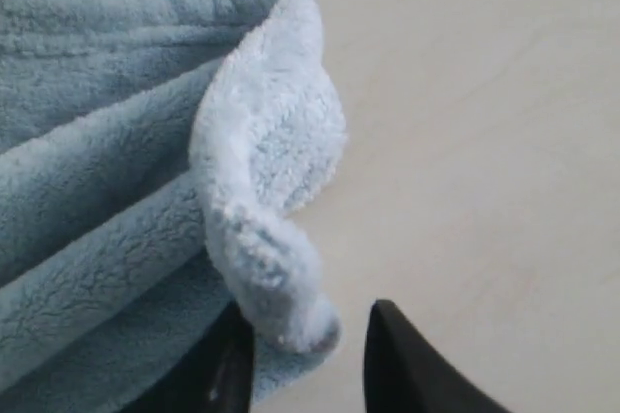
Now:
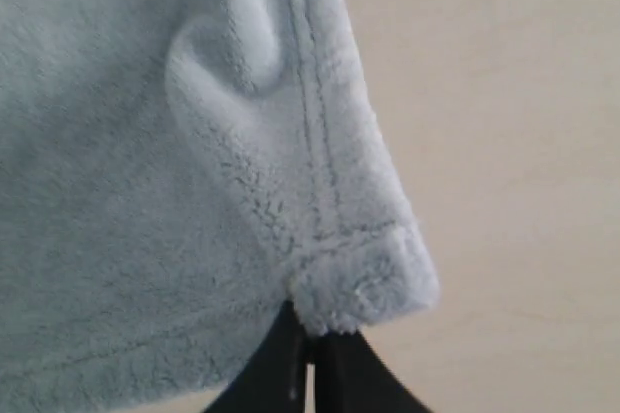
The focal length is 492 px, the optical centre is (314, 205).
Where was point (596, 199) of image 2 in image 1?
[520, 345]
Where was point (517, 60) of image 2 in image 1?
[346, 189]
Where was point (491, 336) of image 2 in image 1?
out of view
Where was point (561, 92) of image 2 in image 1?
[417, 212]
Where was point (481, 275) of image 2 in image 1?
out of view
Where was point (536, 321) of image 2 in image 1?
out of view
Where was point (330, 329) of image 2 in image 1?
on the gripper
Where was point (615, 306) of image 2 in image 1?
out of view
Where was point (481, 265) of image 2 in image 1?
out of view
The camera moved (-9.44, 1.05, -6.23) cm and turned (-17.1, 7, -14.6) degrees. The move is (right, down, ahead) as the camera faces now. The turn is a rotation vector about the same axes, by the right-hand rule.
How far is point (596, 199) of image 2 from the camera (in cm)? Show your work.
Match in image 1: (520, 345)
Lens distortion: small
Without the rotation = (520, 345) rotated by (17.1, -7, 14.6) degrees = (425, 229)
Disparity in x = 425 − 596 = -171 px
Pixels from centre = 425 − 314 = 111 px
Depth = (focal length × move right − pixels from centre × move ahead) ÷ disparity = (492 × (-9.44) − 111 × (-6.23)) ÷ (-171) = (-4644.48 − (-691.53)) ÷ (-171) = -3952.95 ÷ (-171) = 23.1 cm
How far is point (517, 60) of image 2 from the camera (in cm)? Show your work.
Match in image 1: (346, 189)
Lens distortion: small
Without the rotation = (346, 189) rotated by (17.1, -7, 14.6) degrees = (309, 39)
Disparity in x = 309 − 517 = -208 px
Pixels from centre = 309 − 314 = -5 px
Depth = (focal length × move right − pixels from centre × move ahead) ÷ disparity = (492 × (-9.44) − (-5) × (-6.23)) ÷ (-208) = (-4644.48 − 31.15) ÷ (-208) = -4675.63 ÷ (-208) = 22.5 cm
